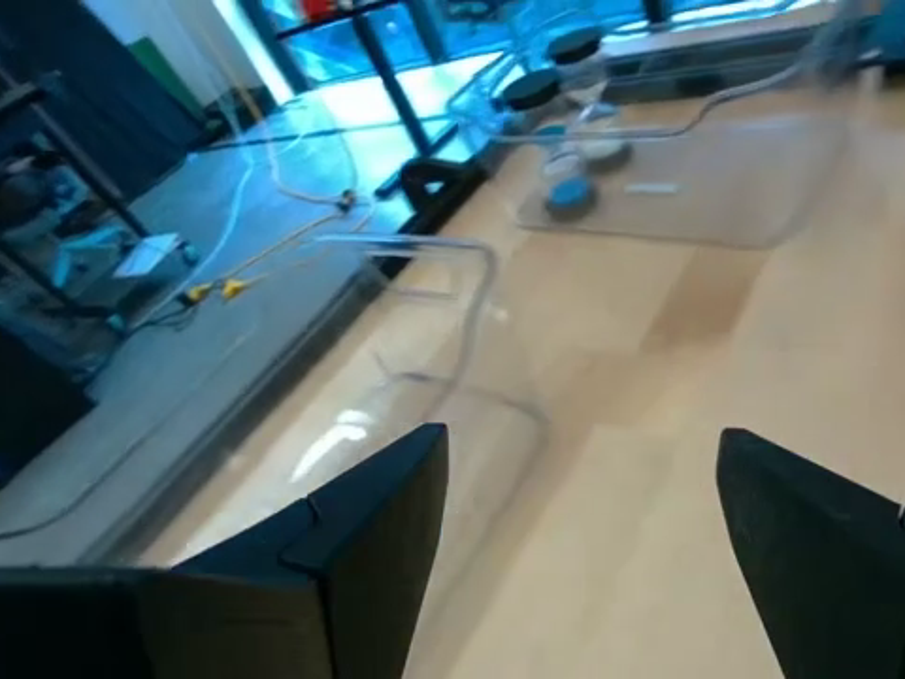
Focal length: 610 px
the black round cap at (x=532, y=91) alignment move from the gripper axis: left 0.6 centimetres and up 7.7 centimetres
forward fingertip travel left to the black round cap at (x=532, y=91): 36.1 centimetres
